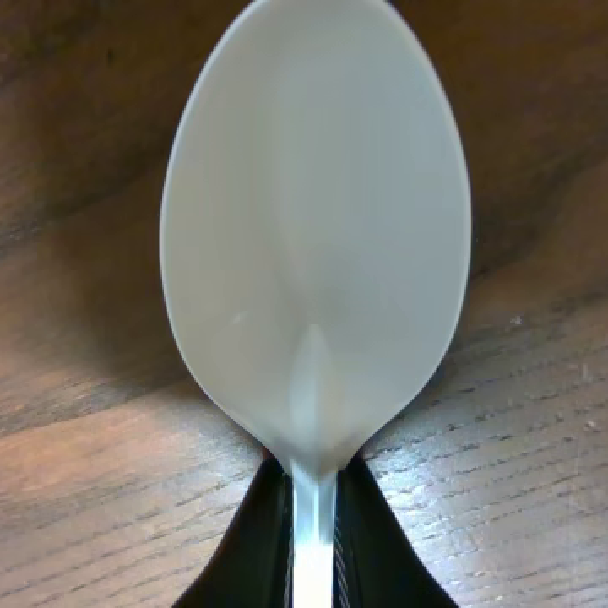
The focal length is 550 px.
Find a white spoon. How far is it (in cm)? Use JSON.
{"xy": [316, 222], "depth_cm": 7.7}
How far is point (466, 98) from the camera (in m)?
0.069
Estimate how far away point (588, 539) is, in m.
0.101
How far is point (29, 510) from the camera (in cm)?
10.5
